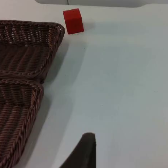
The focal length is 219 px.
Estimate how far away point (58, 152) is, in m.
0.414
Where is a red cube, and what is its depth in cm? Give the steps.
Position in the image: (73, 21)
Edge pixels: (71, 9), (75, 33)
Size in the image = sqrt((75 - 71)^2 + (33 - 9)^2) = 24 px
Real size: about 6.9 cm
Distance = focal length * real size / size in the image = 219 * 6.9 / 24 = 63.0 cm
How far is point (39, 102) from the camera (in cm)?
41.7
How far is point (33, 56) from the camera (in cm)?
57.6
